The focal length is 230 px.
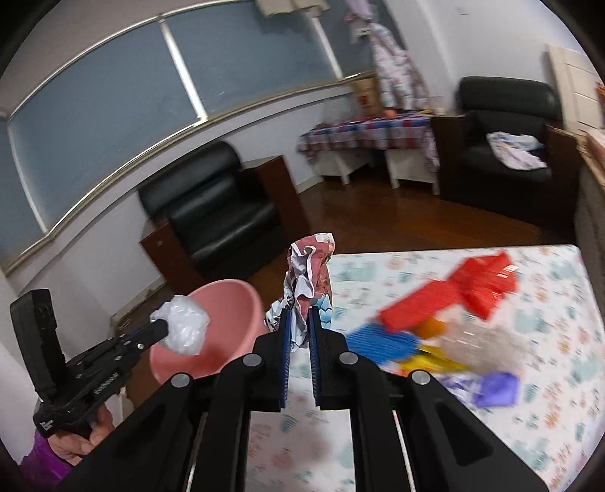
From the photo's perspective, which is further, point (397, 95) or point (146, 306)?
point (146, 306)

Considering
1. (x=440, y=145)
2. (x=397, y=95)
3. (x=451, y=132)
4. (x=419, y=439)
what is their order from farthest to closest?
(x=397, y=95) > (x=440, y=145) > (x=451, y=132) > (x=419, y=439)

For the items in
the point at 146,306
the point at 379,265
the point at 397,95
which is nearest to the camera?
the point at 379,265

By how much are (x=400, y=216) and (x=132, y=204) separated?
6.127 feet

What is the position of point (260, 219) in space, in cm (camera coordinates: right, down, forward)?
(-21.3, -19.8, 122.4)

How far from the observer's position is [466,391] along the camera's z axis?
147 millimetres

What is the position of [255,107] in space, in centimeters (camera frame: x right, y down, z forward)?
(-37.0, -124.4, 162.8)

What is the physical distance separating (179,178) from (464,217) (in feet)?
5.944

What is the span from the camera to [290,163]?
203.7cm

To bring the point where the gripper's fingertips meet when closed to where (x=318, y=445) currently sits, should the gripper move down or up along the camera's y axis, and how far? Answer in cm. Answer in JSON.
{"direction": "down", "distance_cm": 15.4}

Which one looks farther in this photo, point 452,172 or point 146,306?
point 146,306

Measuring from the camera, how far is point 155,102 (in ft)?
3.934

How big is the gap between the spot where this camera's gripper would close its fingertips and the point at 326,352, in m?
0.044

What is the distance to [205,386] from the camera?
7.0 centimetres

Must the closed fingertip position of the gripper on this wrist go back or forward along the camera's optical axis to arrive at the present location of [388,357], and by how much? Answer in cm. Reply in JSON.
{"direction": "forward", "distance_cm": 5.9}

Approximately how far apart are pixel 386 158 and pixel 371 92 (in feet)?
1.854

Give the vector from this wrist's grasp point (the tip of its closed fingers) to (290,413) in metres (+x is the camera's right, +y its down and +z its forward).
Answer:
(-0.011, 0.139, 0.090)

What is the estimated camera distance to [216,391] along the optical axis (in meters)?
0.060

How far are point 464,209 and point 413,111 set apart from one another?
0.866 m

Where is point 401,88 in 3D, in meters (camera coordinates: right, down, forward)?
(0.714, -1.181, 1.207)

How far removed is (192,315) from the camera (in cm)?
20.4

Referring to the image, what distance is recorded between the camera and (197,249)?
110.8 centimetres

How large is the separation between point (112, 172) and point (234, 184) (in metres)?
0.970

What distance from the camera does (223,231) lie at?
1169mm

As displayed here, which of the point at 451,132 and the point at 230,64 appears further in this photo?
the point at 230,64

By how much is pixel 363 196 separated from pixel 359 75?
54.74 inches

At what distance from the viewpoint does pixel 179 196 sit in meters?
1.403
